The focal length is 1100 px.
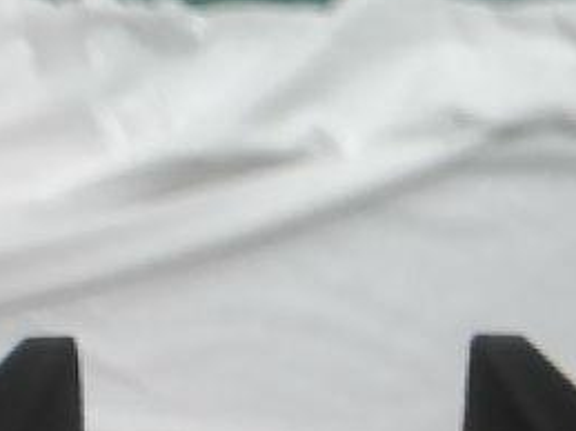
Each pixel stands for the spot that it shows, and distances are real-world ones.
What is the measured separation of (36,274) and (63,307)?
0.018 meters

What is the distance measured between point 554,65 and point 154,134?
7.23 inches

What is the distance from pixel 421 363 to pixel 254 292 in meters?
0.073

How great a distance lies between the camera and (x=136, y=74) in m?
0.498

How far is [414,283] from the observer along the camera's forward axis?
462 millimetres

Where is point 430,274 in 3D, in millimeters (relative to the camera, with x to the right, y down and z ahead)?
(59, 24, 463)

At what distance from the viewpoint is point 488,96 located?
48.6 centimetres

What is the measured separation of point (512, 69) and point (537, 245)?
0.083m

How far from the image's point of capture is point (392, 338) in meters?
0.452

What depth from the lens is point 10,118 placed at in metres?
0.488

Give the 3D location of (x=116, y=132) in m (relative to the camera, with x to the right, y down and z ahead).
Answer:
(-0.076, -0.037, 0.486)

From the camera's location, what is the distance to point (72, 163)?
483 mm

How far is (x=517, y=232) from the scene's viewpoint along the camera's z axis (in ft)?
1.543

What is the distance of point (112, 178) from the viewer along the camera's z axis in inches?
18.77

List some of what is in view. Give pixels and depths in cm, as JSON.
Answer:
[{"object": "T-shirt", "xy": [232, 225], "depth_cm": 46.5}]
